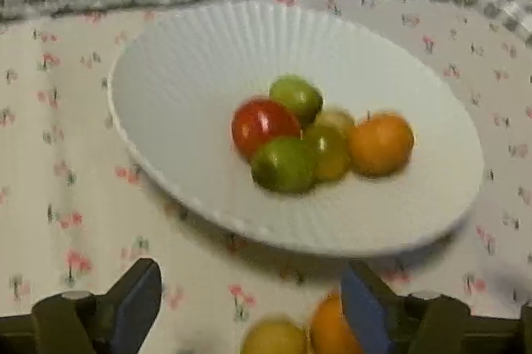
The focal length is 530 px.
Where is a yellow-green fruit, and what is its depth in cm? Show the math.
Pixel: (274, 349)
Edge pixels: (239, 351), (308, 351)
Size in the image = 308 − 239 = 69 px
Actual size ≈ 2.8 cm
Distance = focal length × actual size / size in the image = 530 × 2.8 / 69 = 21.5 cm
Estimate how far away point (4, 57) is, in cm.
33.0
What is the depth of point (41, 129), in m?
0.289
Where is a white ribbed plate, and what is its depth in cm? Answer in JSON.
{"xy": [186, 66], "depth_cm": 32.0}
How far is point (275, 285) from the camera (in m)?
0.247
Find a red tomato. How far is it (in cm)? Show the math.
Pixel: (263, 127)
Edge pixels: (232, 139), (286, 110)
Size in the image = √((286 − 232)² + (139 − 110)²) = 61 px
Actual size ≈ 3.3 cm
Distance = focal length × actual size / size in the image = 530 × 3.3 / 61 = 28.7 cm
